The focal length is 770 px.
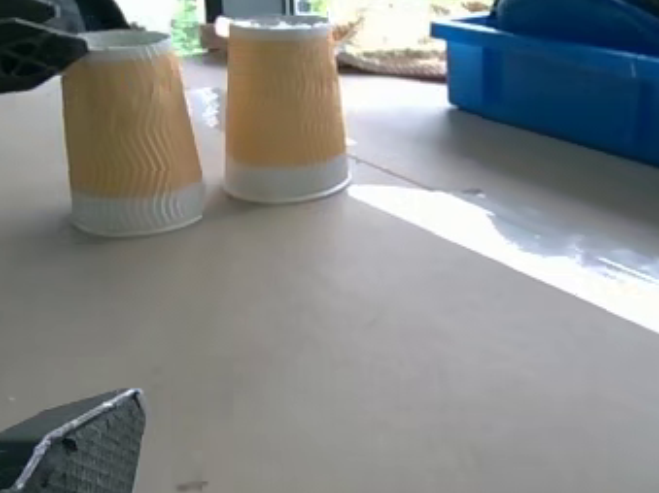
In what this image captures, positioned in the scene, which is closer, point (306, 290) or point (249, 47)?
point (306, 290)

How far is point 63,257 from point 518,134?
326 mm

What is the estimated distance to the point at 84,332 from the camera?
29.0 centimetres

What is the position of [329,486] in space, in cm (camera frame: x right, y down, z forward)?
(0.0, 6.6, 20.6)

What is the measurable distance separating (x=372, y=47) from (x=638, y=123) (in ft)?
1.132

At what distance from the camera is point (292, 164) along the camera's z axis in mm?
417

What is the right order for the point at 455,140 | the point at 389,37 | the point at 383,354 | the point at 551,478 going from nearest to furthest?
the point at 551,478, the point at 383,354, the point at 455,140, the point at 389,37

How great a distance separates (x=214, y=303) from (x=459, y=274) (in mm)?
104

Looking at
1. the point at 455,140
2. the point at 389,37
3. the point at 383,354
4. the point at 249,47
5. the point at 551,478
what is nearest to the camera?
the point at 551,478

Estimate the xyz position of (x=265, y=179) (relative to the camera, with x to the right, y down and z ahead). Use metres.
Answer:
(-0.034, -0.035, 0.418)

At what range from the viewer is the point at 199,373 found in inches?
10.29

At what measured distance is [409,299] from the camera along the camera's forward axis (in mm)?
308

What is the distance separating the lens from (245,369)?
26.3 cm

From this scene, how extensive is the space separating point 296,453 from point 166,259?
0.155 meters

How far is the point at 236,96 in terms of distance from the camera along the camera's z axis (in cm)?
42.1

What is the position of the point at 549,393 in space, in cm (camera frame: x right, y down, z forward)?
(7.0, 4.7, 24.2)

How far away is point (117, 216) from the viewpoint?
0.377 metres

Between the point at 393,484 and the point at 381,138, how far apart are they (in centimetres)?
34.8

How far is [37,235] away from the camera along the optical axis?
373 millimetres

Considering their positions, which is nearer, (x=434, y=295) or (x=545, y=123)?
(x=434, y=295)

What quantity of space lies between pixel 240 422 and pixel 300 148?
210 millimetres

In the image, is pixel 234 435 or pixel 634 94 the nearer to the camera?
pixel 234 435

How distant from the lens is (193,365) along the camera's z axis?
26.6 cm
